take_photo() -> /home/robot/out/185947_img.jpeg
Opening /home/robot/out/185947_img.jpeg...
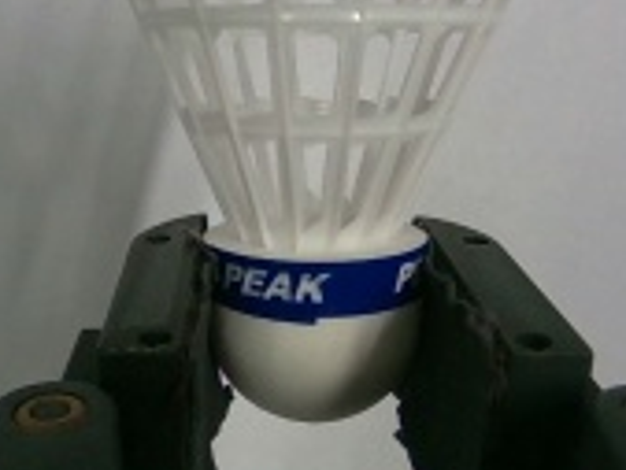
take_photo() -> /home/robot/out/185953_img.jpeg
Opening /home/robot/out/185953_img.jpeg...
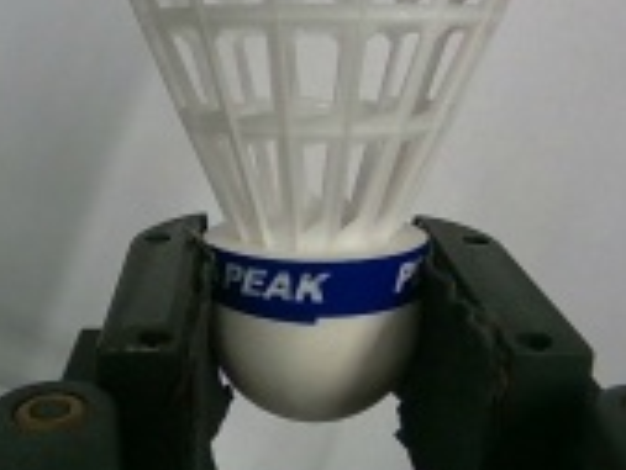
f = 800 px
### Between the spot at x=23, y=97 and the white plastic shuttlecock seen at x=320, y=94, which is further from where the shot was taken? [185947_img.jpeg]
The spot at x=23, y=97 is the more distant one.

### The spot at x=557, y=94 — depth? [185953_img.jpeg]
Roughly 261 mm from the viewpoint.

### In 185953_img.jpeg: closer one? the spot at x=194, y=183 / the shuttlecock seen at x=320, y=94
Should be the shuttlecock seen at x=320, y=94.

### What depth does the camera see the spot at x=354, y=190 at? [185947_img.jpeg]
About 83 mm.

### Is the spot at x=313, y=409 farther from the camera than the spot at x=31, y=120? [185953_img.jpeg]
No.

